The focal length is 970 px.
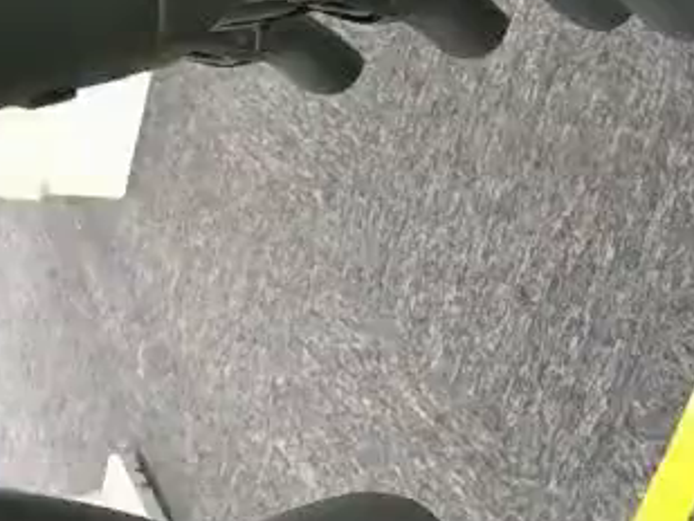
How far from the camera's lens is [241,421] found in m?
1.353

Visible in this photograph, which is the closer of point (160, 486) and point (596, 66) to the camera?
point (596, 66)

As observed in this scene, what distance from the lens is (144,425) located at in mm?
1643

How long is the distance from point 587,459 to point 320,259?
476mm

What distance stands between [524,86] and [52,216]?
1.419m

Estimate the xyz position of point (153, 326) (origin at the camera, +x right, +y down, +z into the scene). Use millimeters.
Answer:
(-309, 108, 1620)

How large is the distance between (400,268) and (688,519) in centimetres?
42.7

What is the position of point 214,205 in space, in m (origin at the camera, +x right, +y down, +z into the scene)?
(-0.187, -0.080, 1.430)

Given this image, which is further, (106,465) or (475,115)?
(106,465)

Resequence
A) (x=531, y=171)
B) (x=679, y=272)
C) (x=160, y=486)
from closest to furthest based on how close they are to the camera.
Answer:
(x=679, y=272) < (x=531, y=171) < (x=160, y=486)

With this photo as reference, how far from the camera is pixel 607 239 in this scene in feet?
2.578

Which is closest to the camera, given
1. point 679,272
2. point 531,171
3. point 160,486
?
point 679,272

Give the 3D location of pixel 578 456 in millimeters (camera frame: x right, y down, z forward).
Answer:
(199, 169, 810)

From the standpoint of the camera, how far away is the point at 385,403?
105.5 cm

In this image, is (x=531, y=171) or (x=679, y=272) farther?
(x=531, y=171)

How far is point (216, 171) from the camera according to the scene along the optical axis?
143.0 cm

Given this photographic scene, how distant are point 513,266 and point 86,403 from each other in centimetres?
122.2

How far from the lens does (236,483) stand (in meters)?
1.359

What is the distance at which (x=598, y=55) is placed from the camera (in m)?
0.795

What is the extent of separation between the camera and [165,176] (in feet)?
5.182

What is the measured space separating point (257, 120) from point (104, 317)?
0.651 metres

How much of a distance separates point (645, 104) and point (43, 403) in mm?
1691

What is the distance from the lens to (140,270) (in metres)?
1.673
